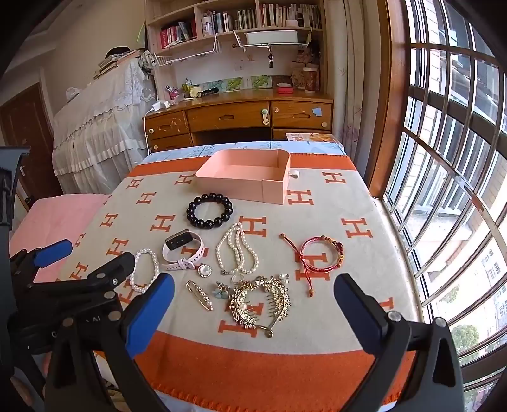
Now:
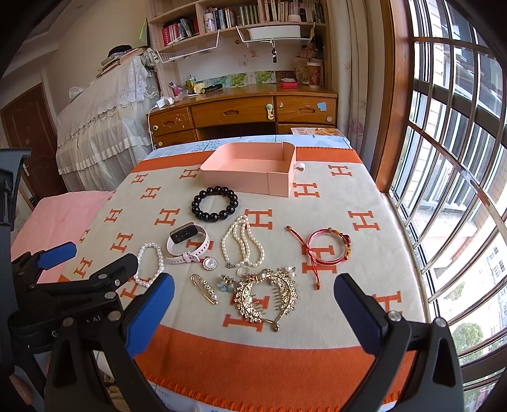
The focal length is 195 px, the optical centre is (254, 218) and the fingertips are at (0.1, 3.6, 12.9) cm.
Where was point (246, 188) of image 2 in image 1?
[241, 195]
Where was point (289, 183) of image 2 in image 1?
[283, 190]
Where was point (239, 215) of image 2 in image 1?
[233, 223]
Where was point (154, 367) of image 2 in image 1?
[151, 371]
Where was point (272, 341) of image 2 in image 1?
[266, 346]
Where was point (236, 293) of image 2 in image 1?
[231, 300]
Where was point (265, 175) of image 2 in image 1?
[259, 183]
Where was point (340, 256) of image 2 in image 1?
[333, 264]
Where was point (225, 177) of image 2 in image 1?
[220, 184]
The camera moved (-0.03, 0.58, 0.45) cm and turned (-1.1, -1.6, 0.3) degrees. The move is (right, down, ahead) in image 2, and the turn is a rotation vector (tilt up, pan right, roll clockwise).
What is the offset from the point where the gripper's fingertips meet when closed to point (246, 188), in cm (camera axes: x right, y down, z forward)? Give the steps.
In image 1: (241, 195)
Lens distortion: small
Corrected for the turn = (241, 195) rotated by (1.1, 1.6, -0.3) degrees = (246, 191)
Parallax in y = 191 - 188 = 3 px, too small to triangulate
Estimated depth ≈ 35.5 cm
Right of the camera = (x - centre x) · depth / focal length = (246 - 254) · 35.5 / 195 = -1.5 cm
Down from the camera = (y - centre y) · depth / focal length = (188 - 218) · 35.5 / 195 = -5.5 cm
From the fingertips = (right, down, depth) - fingertips = (-1.5, -5.5, 35.5) - (0.1, 3.6, 12.9) = (-1.6, -9.1, 22.6) cm
If I closed now, would that point be between the fingertips? no
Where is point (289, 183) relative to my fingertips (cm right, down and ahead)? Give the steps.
In image 1: (283, 190)
Lens distortion: small
Corrected for the turn = (283, 190) rotated by (1.1, 1.6, -0.3) degrees = (289, 186)
Parallax in y = 186 - 183 = 3 px, too small to triangulate
Estimated depth ≈ 32.6 cm
Right of the camera ≈ 6.0 cm
Down from the camera ≈ -6.0 cm
From the fingertips = (right, down, depth) - fingertips = (6.0, -6.0, 32.6) - (0.1, 3.6, 12.9) = (5.9, -9.6, 19.7) cm
If I closed now, would that point be between the fingertips? no
